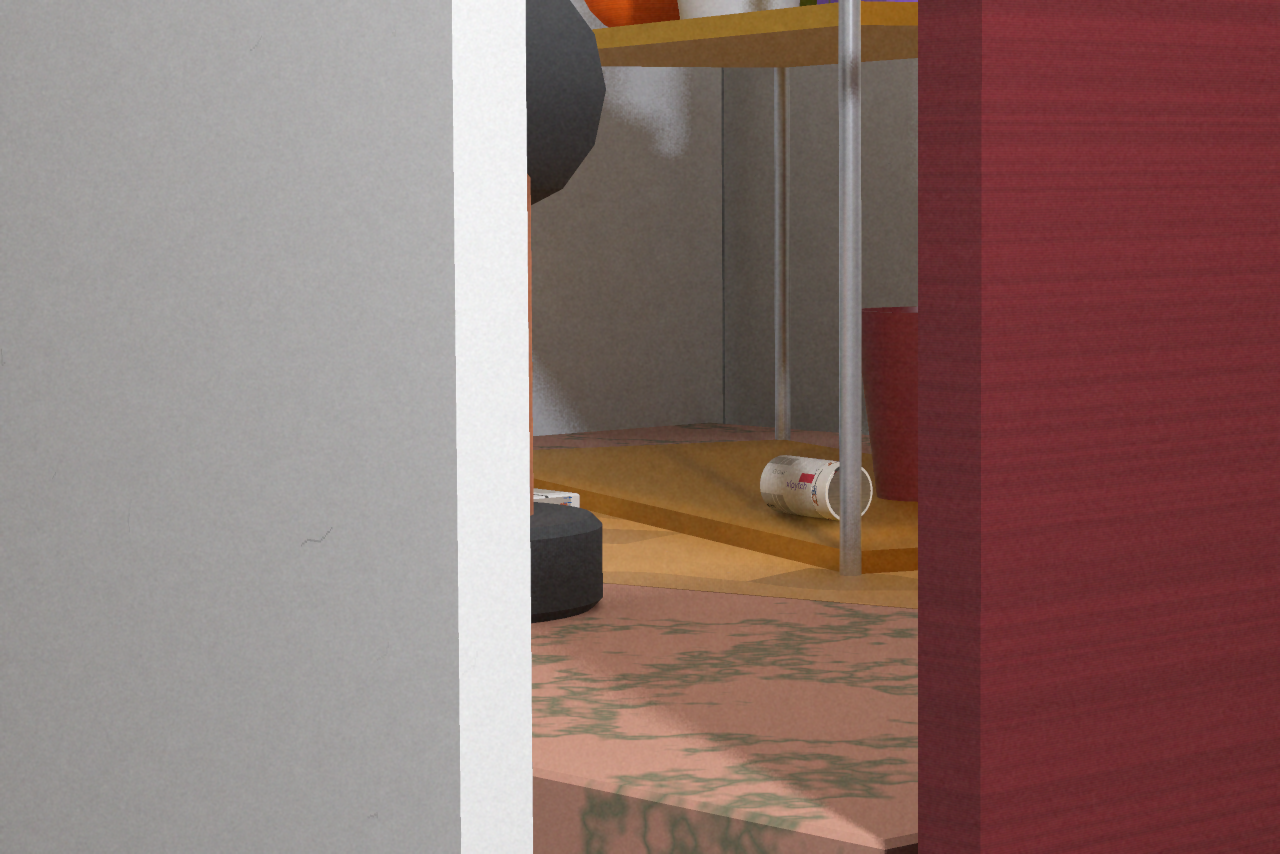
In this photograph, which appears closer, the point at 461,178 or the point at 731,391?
the point at 461,178

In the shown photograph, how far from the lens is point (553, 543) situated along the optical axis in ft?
3.890

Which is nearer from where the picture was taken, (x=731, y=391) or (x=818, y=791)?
(x=818, y=791)

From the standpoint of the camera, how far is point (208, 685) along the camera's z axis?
76.4 centimetres

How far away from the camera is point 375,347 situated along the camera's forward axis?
70.8 cm

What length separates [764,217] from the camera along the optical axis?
2.109 m

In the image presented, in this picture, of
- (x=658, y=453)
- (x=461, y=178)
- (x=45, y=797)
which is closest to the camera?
(x=461, y=178)

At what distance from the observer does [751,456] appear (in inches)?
69.23

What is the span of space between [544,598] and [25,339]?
39.6cm

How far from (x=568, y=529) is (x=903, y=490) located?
354 mm

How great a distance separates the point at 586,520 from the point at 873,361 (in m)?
0.336

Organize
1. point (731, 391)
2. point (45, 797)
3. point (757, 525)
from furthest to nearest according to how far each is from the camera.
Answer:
point (731, 391), point (757, 525), point (45, 797)

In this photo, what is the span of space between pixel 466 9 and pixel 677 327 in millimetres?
1414

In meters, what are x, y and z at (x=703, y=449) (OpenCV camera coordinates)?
(0.035, 0.012, 1.804)

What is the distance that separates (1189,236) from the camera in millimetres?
799

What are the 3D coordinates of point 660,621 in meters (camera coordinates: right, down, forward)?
(0.007, 0.071, 1.189)

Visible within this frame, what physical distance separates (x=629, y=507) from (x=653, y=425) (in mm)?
560

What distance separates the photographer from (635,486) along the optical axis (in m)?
1.596

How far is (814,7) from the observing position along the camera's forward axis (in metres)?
1.331

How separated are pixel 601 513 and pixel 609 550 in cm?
15.2

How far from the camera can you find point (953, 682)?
76.4 centimetres

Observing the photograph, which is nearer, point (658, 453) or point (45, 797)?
point (45, 797)

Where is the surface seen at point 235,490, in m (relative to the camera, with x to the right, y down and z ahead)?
(-0.093, 0.015, 0.751)
